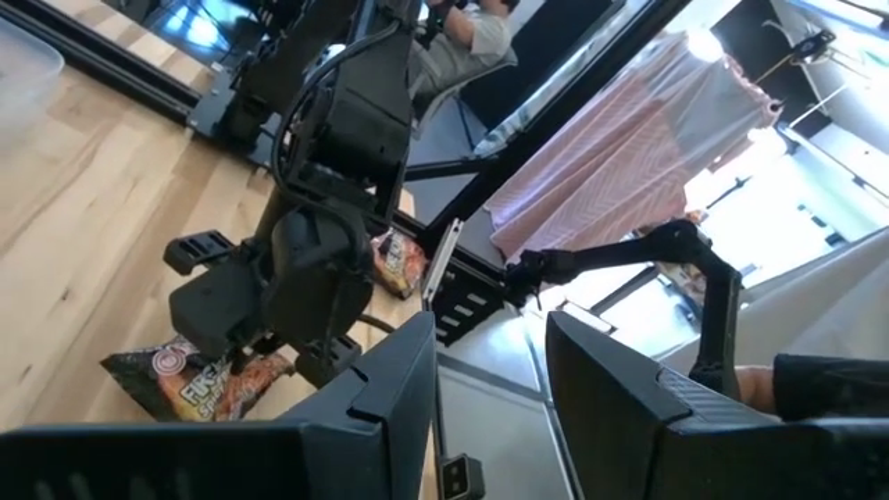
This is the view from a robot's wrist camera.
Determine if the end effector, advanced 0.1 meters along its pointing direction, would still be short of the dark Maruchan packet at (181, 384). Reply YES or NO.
YES
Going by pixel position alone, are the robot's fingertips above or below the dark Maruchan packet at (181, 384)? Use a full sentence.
In the image, the robot's fingertips are above the dark Maruchan packet at (181, 384).
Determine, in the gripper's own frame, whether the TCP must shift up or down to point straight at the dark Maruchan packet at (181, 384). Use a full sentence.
To aim directly at the dark Maruchan packet at (181, 384), the end effector must shift, in its own frame, down.
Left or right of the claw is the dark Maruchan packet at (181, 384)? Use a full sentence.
Relative to the end effector, the dark Maruchan packet at (181, 384) falls on the left.
